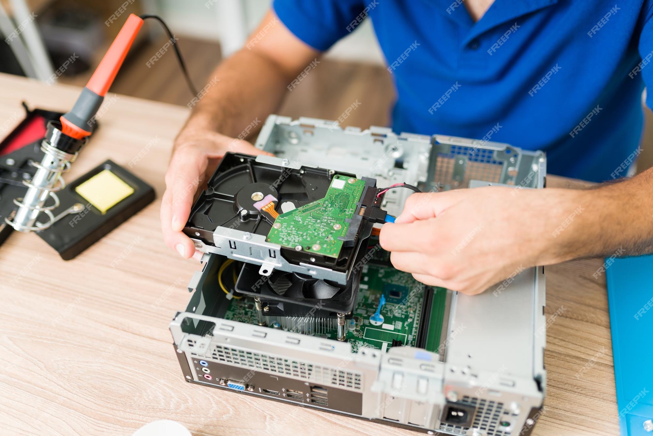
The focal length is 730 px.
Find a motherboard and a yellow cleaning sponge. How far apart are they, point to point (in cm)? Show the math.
Motherboard: pixel (397, 310), depth ~ 62.4 cm
Yellow cleaning sponge: pixel (104, 190), depth ~ 74.6 cm
Gap in the image plane ~ 30.8 cm
Depth gap = 74.6 - 62.4 = 12.2 cm
Straight-line distance = sqrt(gap in the image plane**2 + depth gap**2) = sqrt(30.8**2 + 12.2**2) = 33.1 cm
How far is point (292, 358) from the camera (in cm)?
54.2
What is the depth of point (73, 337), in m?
0.638
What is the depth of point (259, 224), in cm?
59.1
